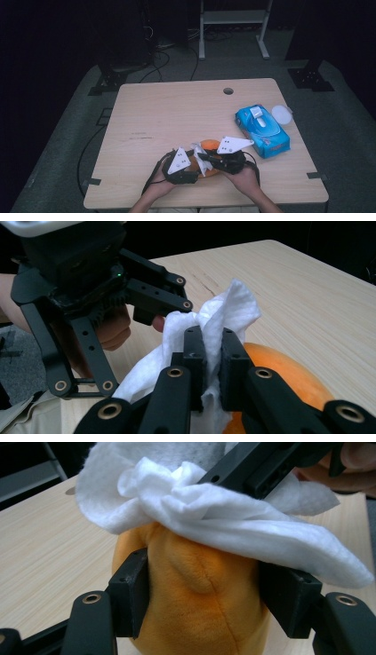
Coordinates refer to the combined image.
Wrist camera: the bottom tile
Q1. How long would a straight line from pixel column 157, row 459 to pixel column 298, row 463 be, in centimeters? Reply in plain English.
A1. The estimated distance from pixel column 298, row 463 to pixel column 157, row 459 is 5.2 centimeters.

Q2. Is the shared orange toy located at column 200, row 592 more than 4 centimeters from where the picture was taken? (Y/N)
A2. Y.

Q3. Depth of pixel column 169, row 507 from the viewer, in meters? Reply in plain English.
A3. Looking through the camera, pixel column 169, row 507 is about 0.062 meters away.

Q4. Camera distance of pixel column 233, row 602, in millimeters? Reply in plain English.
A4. Along the camera's viewing axis, pixel column 233, row 602 is 75 millimeters out.

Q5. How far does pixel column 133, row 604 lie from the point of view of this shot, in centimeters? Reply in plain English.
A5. Looking through the camera, pixel column 133, row 604 is about 6.7 centimeters away.

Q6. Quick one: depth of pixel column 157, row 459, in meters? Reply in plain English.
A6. The camera sees pixel column 157, row 459 at a depth of 0.064 meters.

